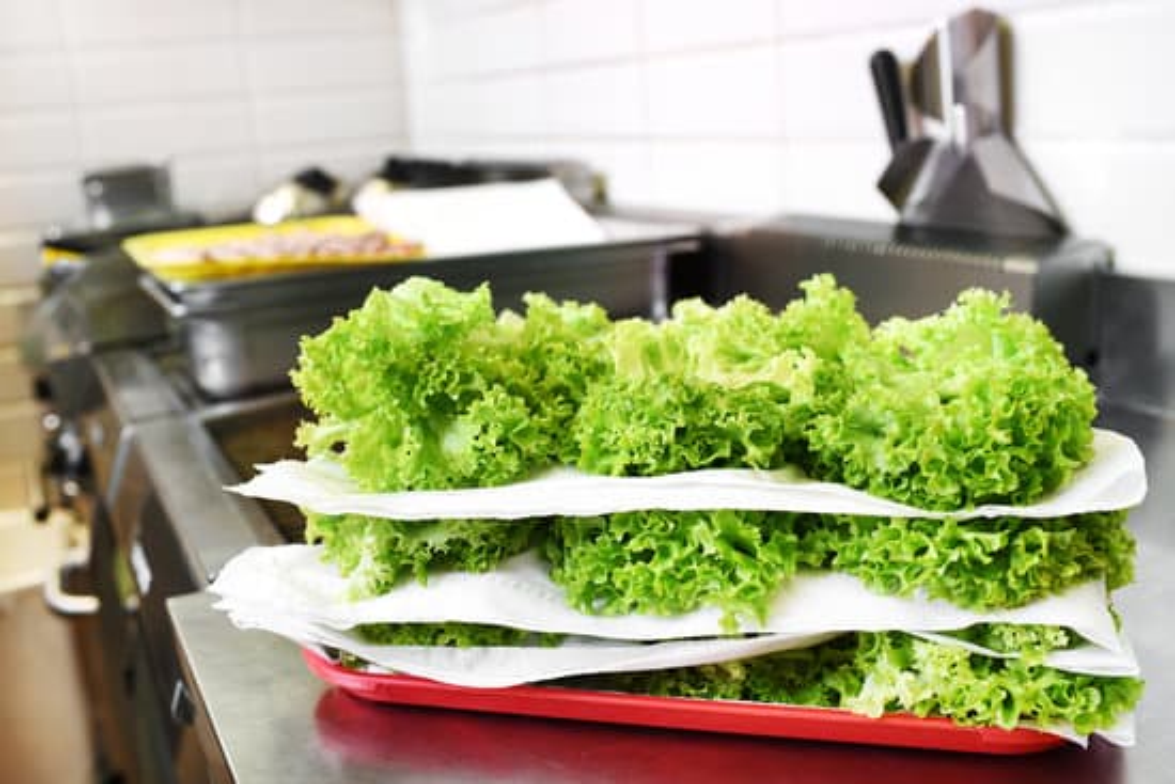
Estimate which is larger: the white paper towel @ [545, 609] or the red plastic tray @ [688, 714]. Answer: white paper towel
